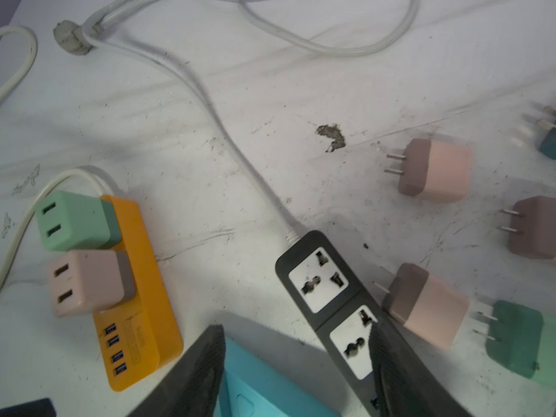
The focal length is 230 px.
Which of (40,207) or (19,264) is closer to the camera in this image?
(40,207)

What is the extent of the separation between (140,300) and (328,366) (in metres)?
0.167

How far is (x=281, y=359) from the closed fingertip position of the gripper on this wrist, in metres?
0.132

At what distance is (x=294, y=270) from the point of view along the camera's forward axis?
18.5cm

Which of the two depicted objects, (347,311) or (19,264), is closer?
(347,311)

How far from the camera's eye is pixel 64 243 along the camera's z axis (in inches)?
7.29

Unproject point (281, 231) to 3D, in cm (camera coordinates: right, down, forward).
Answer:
(0.4, 2.0, 22.4)

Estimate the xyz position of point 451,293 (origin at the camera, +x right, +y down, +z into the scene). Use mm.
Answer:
(124, 57, 161)

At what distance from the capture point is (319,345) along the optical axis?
20.0cm

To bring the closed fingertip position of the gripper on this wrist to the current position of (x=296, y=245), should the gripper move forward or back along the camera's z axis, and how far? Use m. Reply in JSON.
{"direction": "forward", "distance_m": 0.093}

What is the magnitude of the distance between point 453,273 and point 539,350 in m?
0.061

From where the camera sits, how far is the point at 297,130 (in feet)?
0.780

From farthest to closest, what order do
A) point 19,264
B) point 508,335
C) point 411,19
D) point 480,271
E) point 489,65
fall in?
point 19,264, point 411,19, point 489,65, point 480,271, point 508,335

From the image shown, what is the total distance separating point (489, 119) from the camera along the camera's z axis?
19.7 cm

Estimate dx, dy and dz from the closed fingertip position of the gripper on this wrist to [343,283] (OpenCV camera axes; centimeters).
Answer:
(4.4, 0.5, 8.0)

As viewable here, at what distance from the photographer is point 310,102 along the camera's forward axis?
24.0cm

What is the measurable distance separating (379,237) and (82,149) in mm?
353

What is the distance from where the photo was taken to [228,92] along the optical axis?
0.265 meters

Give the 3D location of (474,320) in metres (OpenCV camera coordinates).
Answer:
(0.155, 0.082, 0.176)

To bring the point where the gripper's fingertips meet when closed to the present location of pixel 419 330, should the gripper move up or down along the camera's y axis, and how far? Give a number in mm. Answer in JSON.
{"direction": "down", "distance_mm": 33}

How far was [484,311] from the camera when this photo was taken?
176mm

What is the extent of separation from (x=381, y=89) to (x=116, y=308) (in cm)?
30.9

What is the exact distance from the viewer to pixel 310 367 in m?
0.199

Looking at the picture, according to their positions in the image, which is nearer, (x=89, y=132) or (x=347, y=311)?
(x=347, y=311)

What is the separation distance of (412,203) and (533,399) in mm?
153

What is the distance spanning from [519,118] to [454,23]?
10.9 centimetres

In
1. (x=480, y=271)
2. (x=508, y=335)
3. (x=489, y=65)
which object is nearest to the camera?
(x=508, y=335)
